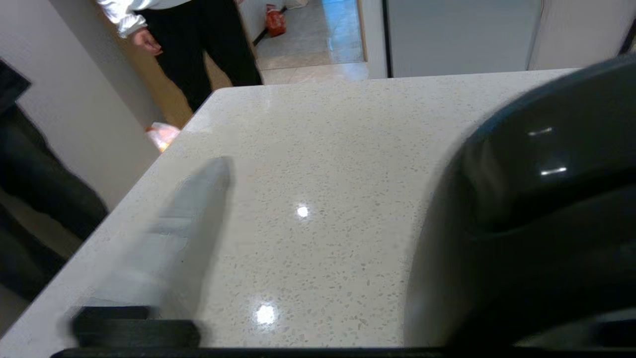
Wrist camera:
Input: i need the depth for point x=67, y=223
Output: Around 1.14 meters.
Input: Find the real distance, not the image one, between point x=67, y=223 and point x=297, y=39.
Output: 2.78 meters or so.
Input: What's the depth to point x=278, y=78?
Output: Roughly 2.81 meters from the viewpoint.
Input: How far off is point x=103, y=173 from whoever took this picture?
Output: I'd estimate 1.32 meters.
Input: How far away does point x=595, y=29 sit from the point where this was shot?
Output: Its depth is about 1.45 meters.
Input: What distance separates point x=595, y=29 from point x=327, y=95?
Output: My estimate is 1.65 meters.
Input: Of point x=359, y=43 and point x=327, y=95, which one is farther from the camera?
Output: It's point x=359, y=43.
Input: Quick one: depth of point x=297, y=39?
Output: About 3.30 meters from the camera.
